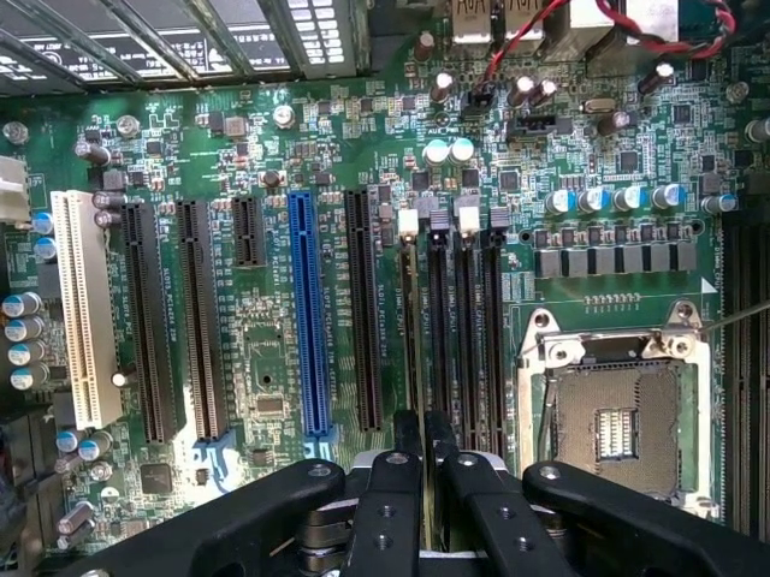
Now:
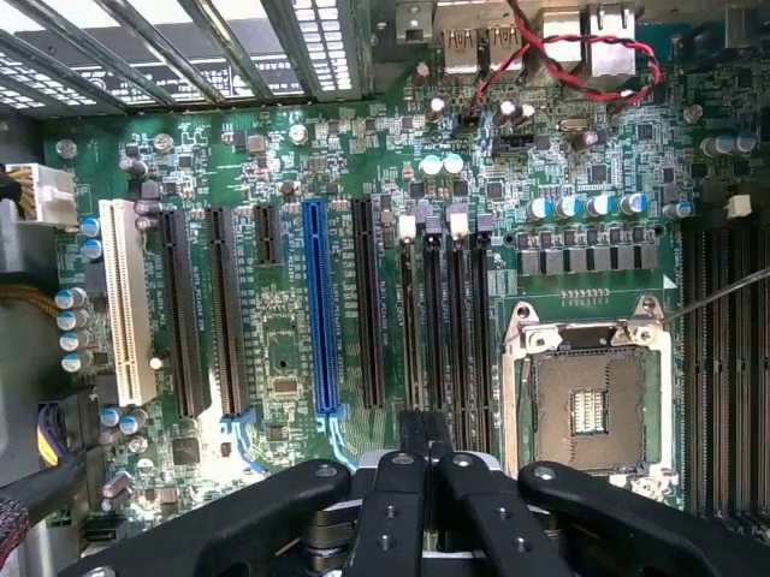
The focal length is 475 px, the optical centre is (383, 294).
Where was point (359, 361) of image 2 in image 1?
[353, 376]
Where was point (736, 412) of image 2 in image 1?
out of view
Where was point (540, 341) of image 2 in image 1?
[561, 354]
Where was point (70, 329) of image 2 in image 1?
[20, 341]
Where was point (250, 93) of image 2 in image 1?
[228, 68]
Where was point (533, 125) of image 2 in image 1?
[553, 106]
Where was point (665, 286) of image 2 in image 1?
[704, 290]
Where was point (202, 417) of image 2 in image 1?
[175, 440]
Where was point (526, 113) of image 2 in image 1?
[546, 90]
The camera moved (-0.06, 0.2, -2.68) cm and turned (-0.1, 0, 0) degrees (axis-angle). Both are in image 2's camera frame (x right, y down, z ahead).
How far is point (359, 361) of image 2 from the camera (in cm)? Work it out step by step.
Match in image 1: (353, 376)
Lens distortion: small
Without the rotation = (353, 376) rotated by (0.1, 0, 0) degrees = (353, 375)
Parallax in y = 375 - 361 = 14 px
Pixels from centre = 375 - 294 = 81 px
Depth = (focal length * move down - pixels from centre * move ahead) / parallax = (475 * 0.2 - 81 * (-2.68)) / 14 = (95 - (-217.08)) / 14 = 312.08 / 14 = 22.3 cm
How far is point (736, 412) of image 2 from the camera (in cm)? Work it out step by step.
Match in image 1: out of view, so can't triangulate
Estimated depth ≈ 21.4 cm
